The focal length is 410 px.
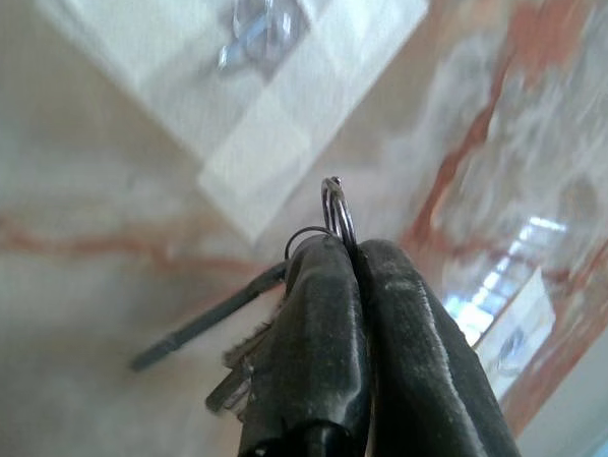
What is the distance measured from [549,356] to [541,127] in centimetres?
26.8

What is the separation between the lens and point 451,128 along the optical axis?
0.188 m

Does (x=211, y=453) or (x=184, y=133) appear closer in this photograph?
(x=184, y=133)

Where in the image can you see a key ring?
(337,209)

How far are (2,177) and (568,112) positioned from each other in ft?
0.893

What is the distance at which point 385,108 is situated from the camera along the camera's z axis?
0.161 meters

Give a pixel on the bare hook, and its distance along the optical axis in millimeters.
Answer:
[254, 24], 122 millimeters

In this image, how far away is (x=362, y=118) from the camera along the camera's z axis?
0.157m

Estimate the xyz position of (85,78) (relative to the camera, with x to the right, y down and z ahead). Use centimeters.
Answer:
(-5.6, -3.9, 10.6)

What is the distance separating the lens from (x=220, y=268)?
15.1 cm

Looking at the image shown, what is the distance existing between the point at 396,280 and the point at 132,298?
0.327 feet

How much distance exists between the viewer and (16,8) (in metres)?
0.094

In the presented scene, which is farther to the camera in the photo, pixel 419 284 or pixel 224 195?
pixel 224 195

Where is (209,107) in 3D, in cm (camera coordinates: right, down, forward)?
(-2.9, -3.7, 12.5)

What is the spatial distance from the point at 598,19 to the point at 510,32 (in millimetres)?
74

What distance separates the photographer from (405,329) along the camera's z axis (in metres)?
0.062

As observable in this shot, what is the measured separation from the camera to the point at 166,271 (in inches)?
5.52

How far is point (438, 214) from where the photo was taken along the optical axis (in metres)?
0.209
